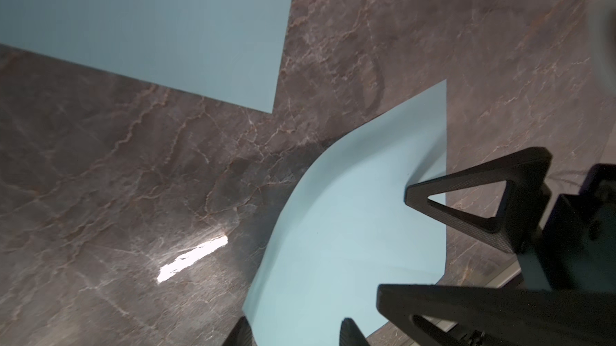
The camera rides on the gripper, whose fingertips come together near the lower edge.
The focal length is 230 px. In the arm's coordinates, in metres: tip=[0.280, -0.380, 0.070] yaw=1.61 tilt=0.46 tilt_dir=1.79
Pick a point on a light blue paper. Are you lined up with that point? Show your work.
Light blue paper: at (349, 241)
Going straight down, the gripper lands at: (252, 256)
Gap right in the picture ≈ 0.073 m
Gap up in the picture ≈ -0.008 m (measured parallel to the ground, though from here the point appears above the landing spot)
Picture right, in the arm's axes = (cos(yaw), sin(yaw)) = (cos(1.61), sin(1.61)) = (-0.039, 0.999)
Picture up, in the arm's axes = (-sin(yaw), cos(yaw)) = (-0.999, -0.039)
Move = gap right × picture right + gap up × picture up = 0.073 × (-0.039, 0.999) + (-0.008) × (-0.999, -0.039) = (0.005, 0.073) m
New position = tip + move = (0.280, -0.380) + (0.005, 0.073) = (0.285, -0.307) m
Length of the move = √(0.005² + 0.073²) = 0.073 m
Lined up (within 0.02 m)? 0.073 ≥ 0.02, so no
